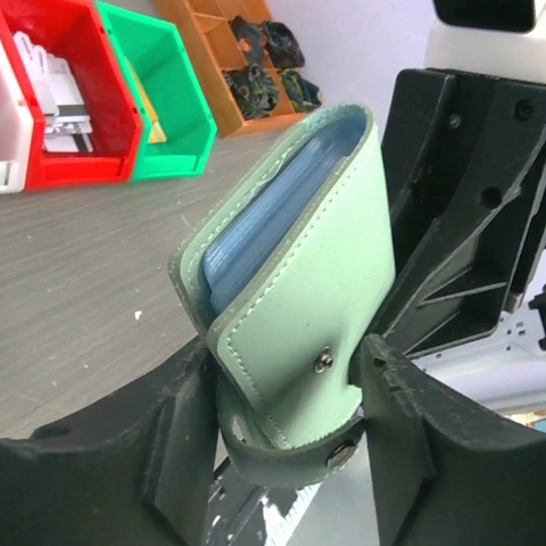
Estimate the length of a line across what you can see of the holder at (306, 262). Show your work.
Actual size ≈ 8.2 cm
Edges: (269, 152), (309, 484)
Apparent size = √((309 - 269)² + (484 - 152)²) = 334 px
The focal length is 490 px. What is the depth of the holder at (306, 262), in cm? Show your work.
Distance = focal length · actual size / apparent size = 490 · 8.2 / 334 = 12.0 cm
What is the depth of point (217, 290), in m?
0.112
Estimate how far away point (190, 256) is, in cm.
10.9
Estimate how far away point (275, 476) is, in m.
0.123
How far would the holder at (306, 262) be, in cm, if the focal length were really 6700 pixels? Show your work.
Distance = focal length · actual size / apparent size = 6700 · 8.2 / 334 = 164.5 cm
